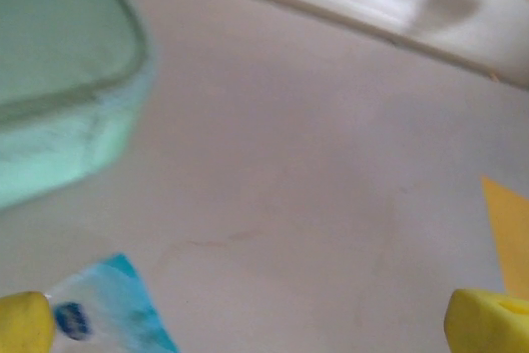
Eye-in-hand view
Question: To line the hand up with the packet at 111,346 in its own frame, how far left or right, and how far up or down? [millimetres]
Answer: Left: 74 mm / down: 112 mm.

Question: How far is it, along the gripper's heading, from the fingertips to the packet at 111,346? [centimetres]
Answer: ~8.1 cm.

